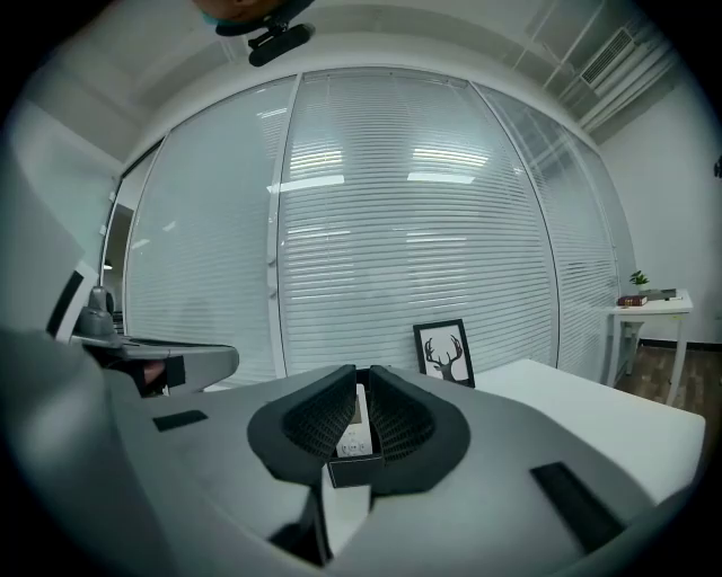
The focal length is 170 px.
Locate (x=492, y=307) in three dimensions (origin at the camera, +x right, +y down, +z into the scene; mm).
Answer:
(437, 74, 494)

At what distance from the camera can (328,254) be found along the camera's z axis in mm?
517

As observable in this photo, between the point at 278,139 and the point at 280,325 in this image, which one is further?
the point at 278,139

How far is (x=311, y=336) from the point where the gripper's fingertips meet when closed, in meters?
0.43

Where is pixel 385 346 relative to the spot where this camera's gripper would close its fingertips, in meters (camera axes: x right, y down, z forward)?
(0.074, 0.131, 0.386)

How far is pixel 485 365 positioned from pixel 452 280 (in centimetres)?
32.1

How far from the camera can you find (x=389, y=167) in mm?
539

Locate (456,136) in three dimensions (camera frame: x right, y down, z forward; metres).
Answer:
(0.409, -0.651, 0.551)

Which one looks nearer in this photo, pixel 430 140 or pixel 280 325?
pixel 280 325

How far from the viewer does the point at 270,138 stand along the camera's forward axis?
0.56m

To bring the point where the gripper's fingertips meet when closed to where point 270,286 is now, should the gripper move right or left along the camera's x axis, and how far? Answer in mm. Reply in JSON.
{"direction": "left", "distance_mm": 273}

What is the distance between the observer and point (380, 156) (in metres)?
0.54

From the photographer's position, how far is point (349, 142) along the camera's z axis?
21.68 inches

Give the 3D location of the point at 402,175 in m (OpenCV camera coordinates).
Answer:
(0.139, -0.390, 0.536)

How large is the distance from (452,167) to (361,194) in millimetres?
383

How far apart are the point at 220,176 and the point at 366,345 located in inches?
36.10

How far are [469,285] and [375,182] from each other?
1.545ft

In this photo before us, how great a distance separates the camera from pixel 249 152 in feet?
1.80

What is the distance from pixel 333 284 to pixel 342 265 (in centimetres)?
6.4

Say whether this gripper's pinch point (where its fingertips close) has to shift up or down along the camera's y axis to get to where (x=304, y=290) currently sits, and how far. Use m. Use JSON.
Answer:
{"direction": "up", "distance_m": 0.038}

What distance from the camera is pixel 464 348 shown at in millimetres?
425

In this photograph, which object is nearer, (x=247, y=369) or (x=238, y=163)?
(x=247, y=369)

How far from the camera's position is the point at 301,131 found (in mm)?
559

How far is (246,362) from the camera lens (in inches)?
19.30

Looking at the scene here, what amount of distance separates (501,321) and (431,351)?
0.994 feet
